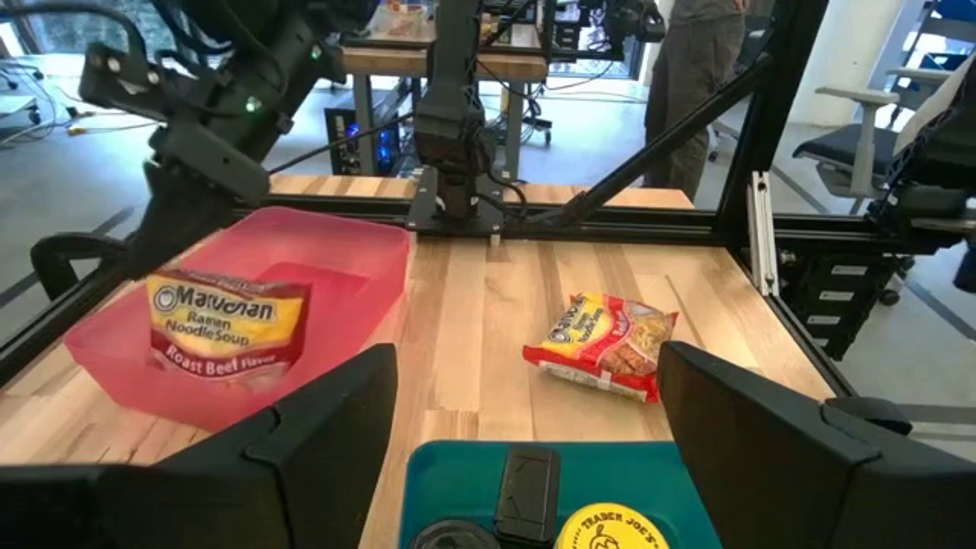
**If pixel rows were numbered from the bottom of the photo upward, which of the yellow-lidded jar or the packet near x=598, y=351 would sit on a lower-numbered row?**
The yellow-lidded jar

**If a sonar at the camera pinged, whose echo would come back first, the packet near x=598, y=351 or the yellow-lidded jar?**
The yellow-lidded jar

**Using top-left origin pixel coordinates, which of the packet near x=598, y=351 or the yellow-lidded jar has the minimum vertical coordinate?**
The packet

